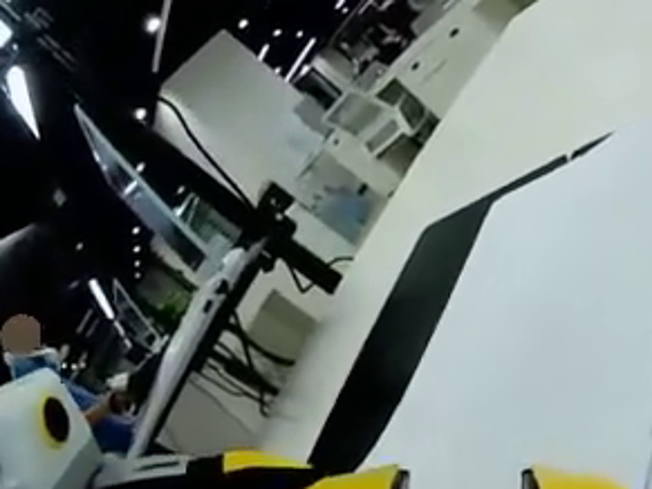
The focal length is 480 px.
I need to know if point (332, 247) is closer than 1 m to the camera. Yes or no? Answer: No
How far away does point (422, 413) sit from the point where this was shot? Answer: 0.25 m or so.
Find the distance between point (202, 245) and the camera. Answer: About 0.48 m from the camera.
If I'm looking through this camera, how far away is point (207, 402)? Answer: The camera is 1.48 m from point (207, 402).
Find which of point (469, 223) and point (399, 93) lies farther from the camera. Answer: That's point (399, 93).
